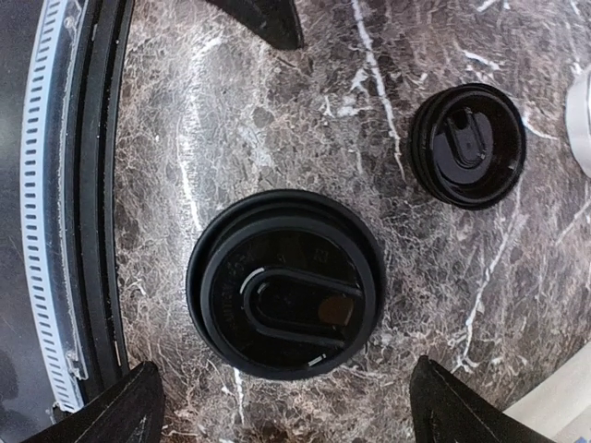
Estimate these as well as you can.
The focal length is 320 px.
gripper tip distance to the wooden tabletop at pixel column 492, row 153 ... not in this picture
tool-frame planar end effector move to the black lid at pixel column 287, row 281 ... 0.000m left, 0.013m up
